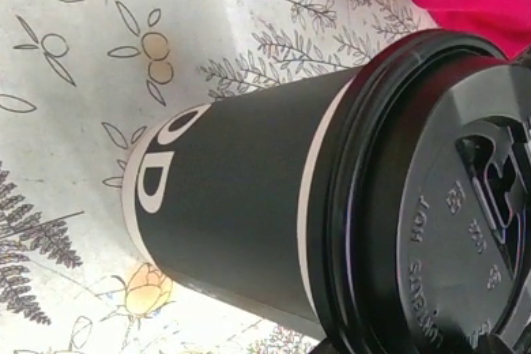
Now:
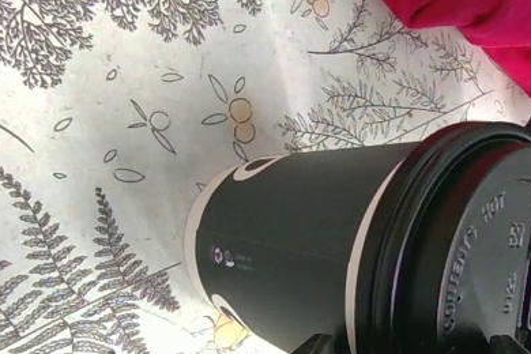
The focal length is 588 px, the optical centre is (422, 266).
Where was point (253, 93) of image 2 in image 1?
[171, 28]
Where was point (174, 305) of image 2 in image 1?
[75, 261]
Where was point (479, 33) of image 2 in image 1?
out of view
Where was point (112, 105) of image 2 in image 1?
out of view
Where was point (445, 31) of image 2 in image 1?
out of view
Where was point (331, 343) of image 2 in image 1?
moved
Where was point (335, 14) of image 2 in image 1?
out of view
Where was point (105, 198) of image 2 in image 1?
out of view
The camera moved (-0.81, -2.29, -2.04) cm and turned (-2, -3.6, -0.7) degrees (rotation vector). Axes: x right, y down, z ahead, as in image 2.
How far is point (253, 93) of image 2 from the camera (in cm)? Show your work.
In image 1: (171, 28)
Lens distortion: small
With the camera's turn undone = (171, 28) rotated by (2, 3.6, 0.7) degrees = (213, 7)
Disparity in y = 7 - 93 = -86 px
Pixels from centre = 7 - 266 = -259 px
Depth = (focal length × move down - pixels from centre × move ahead) / disparity = (588 × (-2.29) - (-259) × (-2.04)) / (-86) = (-1346.52 - 528.36) / (-86) = -1874.88 / (-86) = 21.8 cm
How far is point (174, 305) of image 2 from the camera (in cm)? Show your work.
In image 1: (75, 261)
Lens distortion: small
With the camera's turn undone = (75, 261) rotated by (2, 3.6, 0.7) degrees = (123, 237)
Disparity in y = 237 - 305 = -68 px
Pixels from centre = 237 - 266 = -29 px
Depth = (focal length × move down - pixels from centre × move ahead) / disparity = (588 × (-2.29) - (-29) × (-2.04)) / (-68) = (-1346.52 - 59.16) / (-68) = -1405.68 / (-68) = 20.7 cm
